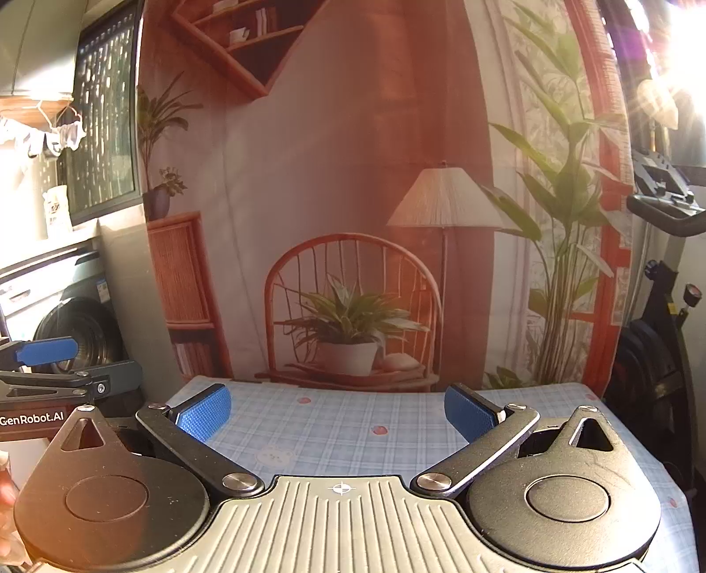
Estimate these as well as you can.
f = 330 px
Taking pixel 397,377 as the reference, pixel 116,94 is farther away by 412 millimetres.
The actual distance between pixel 395,398 and pixel 500,99 is close to 657 millimetres.
Along the camera's viewing axis, pixel 500,99 is 512 millimetres out.
The camera sees pixel 421,123 at a depth of 566 millimetres.
The depth of pixel 395,398 is 649 millimetres.
